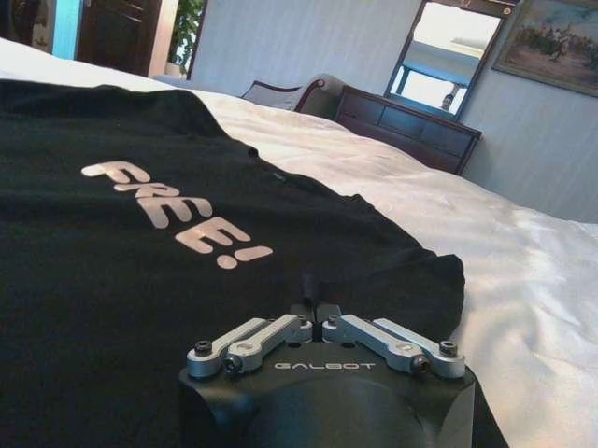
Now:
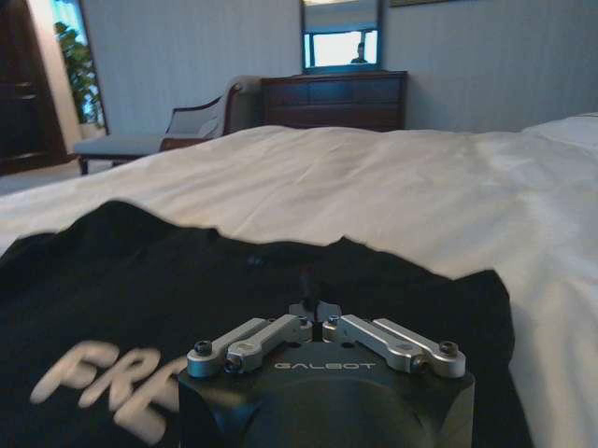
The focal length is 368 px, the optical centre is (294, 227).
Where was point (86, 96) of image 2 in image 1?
[184, 40]
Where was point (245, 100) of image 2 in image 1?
[322, 98]
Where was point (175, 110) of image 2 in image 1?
[255, 82]
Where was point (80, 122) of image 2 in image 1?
[169, 60]
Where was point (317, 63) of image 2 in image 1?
[401, 93]
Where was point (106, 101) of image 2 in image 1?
[199, 52]
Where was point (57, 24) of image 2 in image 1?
out of view
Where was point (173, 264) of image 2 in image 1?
[213, 153]
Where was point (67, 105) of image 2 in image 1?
[165, 40]
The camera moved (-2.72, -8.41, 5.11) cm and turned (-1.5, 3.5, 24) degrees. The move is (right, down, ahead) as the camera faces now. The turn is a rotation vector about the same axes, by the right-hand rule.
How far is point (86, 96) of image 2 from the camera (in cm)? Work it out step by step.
In image 1: (184, 40)
Lens distortion: small
Without the rotation = (184, 40) rotated by (1.5, -3.5, -24) degrees = (86, 91)
Shift in y = 91 - 96 = -5 px, too small to triangulate
Depth: about 502.6 cm
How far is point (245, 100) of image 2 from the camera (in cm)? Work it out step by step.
In image 1: (322, 98)
Lens distortion: small
Without the rotation = (322, 98) rotated by (1.5, -3.5, -24) degrees = (243, 92)
Shift in y = 92 - 100 = -8 px, too small to triangulate
Depth: about 299.5 cm
